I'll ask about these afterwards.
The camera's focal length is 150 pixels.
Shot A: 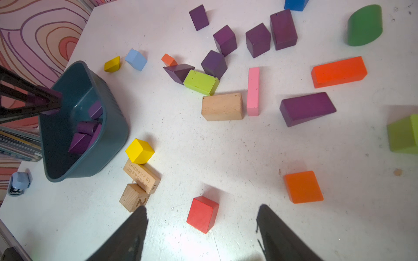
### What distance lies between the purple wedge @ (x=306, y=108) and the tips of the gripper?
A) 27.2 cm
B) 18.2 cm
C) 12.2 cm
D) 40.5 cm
B

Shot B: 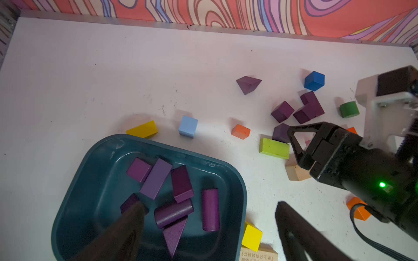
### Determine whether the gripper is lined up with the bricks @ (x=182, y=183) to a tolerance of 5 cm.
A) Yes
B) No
B

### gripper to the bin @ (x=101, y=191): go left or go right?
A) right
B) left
B

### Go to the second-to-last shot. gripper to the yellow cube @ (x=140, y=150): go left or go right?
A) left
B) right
A

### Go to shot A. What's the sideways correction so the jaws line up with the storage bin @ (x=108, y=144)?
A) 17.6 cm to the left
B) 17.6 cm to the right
A

